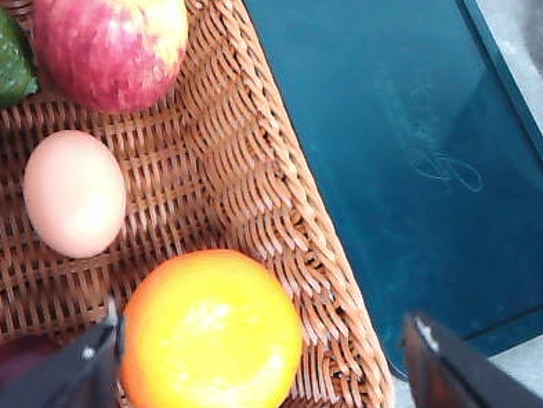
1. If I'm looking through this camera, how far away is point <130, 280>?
about 30.7 cm
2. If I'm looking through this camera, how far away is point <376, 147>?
about 37.8 cm
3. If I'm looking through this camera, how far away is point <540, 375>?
about 36.3 cm
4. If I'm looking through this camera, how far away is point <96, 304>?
about 29.9 cm
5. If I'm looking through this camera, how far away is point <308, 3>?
about 39.8 cm
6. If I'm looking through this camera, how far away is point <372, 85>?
about 39.2 cm
